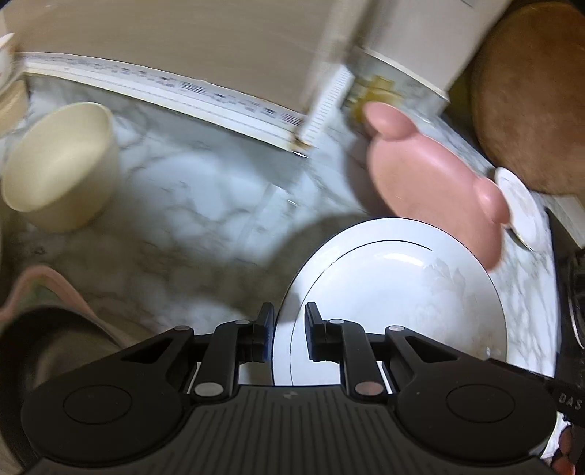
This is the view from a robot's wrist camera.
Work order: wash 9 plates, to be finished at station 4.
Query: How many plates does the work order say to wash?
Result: The work order says to wash 9 plates.
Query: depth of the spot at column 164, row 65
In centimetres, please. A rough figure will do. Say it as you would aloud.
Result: seventeen centimetres
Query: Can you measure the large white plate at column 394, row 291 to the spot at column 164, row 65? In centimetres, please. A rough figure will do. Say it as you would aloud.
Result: twenty-six centimetres
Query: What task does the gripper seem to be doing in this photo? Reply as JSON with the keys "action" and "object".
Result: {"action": "reaching for or handling", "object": "white plate"}
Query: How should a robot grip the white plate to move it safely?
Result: Gently by the rim, keeping it level.
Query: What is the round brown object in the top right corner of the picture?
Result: It is a round, flat brown object that looks like a wooden board.
